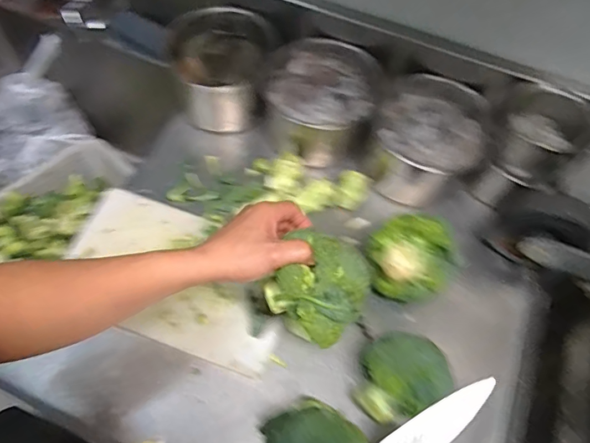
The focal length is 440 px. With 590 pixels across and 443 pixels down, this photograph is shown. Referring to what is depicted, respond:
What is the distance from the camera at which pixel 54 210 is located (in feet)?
3.15

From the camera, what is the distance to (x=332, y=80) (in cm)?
71.5

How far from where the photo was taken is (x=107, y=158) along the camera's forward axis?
1080 mm

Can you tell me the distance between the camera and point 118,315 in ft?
1.36

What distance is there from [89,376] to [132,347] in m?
0.07

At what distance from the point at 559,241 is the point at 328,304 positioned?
0.38m

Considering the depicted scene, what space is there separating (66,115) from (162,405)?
2.563 ft

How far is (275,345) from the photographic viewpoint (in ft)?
1.94

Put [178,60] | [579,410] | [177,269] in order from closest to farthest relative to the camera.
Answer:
[177,269], [579,410], [178,60]

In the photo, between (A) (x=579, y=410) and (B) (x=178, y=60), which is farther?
(B) (x=178, y=60)

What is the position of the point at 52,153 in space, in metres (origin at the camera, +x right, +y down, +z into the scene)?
(-0.570, -0.159, 0.998)

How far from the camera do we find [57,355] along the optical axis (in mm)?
535

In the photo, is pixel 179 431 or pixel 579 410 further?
pixel 579 410

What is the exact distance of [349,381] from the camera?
56.9 centimetres

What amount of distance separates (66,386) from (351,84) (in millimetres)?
607

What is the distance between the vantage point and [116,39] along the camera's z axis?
34.62 inches

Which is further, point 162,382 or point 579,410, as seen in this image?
point 579,410

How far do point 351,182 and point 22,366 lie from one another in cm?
52.6

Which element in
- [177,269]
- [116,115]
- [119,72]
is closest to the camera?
[177,269]

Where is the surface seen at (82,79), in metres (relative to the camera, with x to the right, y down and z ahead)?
(-0.480, -0.319, 0.979)

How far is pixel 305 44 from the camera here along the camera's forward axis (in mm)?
728

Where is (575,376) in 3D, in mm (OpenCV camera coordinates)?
(396, 222, 658)

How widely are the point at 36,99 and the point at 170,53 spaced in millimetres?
454
